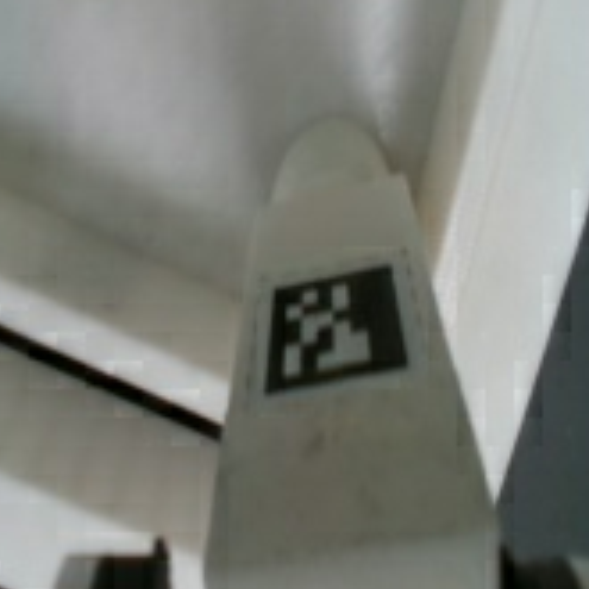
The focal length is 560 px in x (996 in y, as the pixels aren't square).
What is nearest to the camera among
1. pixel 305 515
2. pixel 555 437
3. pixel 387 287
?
pixel 305 515

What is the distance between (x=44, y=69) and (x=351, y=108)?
0.08 meters

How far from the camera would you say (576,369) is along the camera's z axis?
0.532 ft

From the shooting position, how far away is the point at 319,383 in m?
0.08

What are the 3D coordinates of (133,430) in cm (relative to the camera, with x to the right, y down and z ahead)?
(-4.6, 2.2, 16.0)

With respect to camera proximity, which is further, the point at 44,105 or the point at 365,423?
the point at 44,105

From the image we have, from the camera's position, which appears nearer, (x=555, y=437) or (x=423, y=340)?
(x=423, y=340)

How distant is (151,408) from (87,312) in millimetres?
37

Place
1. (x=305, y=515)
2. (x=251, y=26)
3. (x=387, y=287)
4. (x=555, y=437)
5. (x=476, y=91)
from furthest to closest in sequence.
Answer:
1. (x=555, y=437)
2. (x=251, y=26)
3. (x=476, y=91)
4. (x=387, y=287)
5. (x=305, y=515)

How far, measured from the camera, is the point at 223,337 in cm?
14.5

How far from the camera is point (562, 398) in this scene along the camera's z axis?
0.16 meters

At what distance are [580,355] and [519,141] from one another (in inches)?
2.44

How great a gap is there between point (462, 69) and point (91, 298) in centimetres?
9.3

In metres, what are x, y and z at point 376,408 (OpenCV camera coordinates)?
(0.011, 0.008, 0.073)

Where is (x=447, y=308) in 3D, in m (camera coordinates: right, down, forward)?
(0.034, 0.002, 0.127)

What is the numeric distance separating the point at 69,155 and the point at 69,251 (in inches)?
0.57

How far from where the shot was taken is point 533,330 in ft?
0.42

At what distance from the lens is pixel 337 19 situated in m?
0.14

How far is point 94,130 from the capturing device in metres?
0.14

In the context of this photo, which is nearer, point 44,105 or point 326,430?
point 326,430

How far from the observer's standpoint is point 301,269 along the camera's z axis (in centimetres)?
10.0

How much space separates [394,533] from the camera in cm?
6.0

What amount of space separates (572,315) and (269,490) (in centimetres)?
12.2
